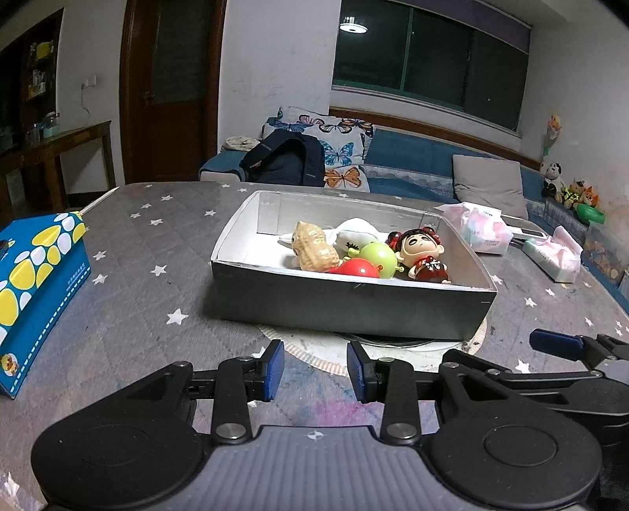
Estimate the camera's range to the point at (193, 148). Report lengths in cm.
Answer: about 208.5 cm
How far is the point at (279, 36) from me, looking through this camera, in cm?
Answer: about 146.8 cm
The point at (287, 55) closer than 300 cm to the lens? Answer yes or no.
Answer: yes
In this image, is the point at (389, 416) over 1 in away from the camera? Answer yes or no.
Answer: yes
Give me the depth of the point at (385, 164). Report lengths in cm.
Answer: about 184.8 cm
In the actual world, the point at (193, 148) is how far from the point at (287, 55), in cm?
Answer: about 106.9 cm
